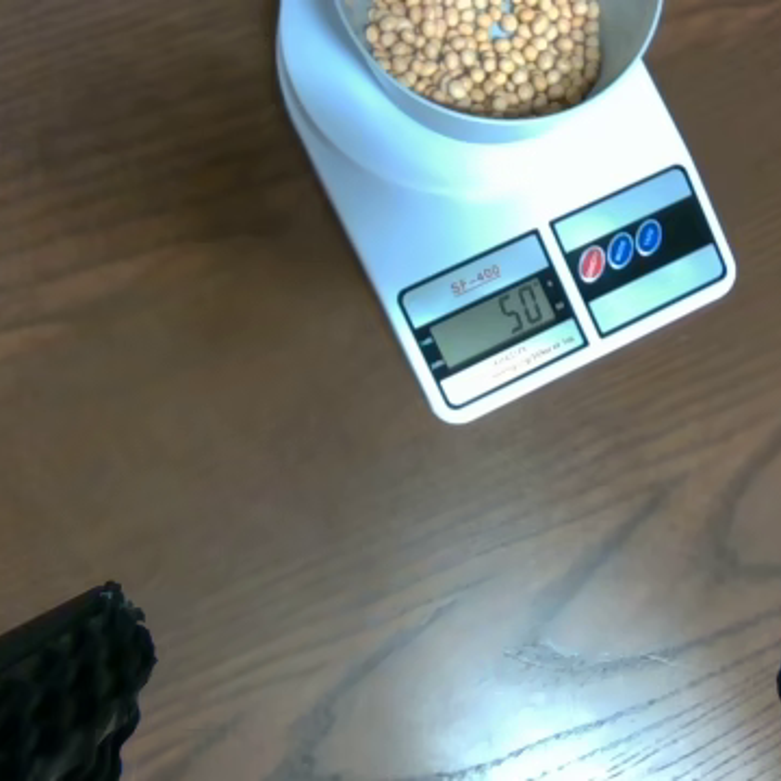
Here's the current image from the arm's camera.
Determine whether the gripper is lined up with the white scale @ 541,241 to a tolerance of 17 millimeters. True or false? False.
What's the spacing between the jaw tips and the display @ 513,313? Measure in mm. Leave out the unit. 219
Along the viewing direction, how far away is the white scale @ 541,241? Measure in mm. Leave out the unit. 304
